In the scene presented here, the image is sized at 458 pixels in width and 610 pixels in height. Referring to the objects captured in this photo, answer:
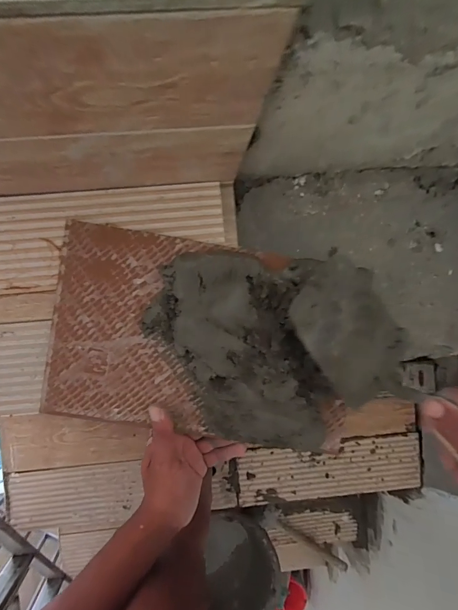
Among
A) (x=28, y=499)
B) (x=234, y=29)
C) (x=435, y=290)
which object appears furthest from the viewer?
(x=28, y=499)

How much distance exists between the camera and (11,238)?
1.143ft

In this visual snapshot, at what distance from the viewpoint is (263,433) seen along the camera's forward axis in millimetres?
368

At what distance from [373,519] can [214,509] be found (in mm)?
465

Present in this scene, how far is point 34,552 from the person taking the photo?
1.705ft

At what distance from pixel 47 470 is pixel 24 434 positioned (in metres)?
0.075

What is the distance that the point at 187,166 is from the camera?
349mm

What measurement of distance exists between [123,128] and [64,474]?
0.548 metres

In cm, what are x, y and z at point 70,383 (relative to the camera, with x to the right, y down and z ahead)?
(-17.1, 8.6, 34.1)

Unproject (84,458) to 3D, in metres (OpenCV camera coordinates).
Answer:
(-0.256, 0.273, 0.550)

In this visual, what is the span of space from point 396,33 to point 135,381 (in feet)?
1.141

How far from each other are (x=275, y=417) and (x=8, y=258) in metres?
0.333

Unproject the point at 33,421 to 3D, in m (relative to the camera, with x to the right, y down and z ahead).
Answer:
(-0.338, 0.203, 0.536)

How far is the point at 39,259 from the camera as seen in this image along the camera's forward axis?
35.2 cm

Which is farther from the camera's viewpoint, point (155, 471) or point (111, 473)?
point (111, 473)

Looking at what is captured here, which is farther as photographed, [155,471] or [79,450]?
[79,450]

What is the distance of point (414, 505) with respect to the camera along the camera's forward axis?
0.660 metres

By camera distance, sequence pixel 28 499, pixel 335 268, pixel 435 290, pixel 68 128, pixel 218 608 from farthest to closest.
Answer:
pixel 218 608 > pixel 28 499 > pixel 435 290 > pixel 335 268 > pixel 68 128

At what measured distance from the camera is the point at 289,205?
1.475 feet

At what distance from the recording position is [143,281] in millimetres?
360

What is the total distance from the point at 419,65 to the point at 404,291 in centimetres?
25.0

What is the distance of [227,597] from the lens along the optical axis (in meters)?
0.661

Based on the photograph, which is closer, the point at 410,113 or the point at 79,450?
the point at 410,113
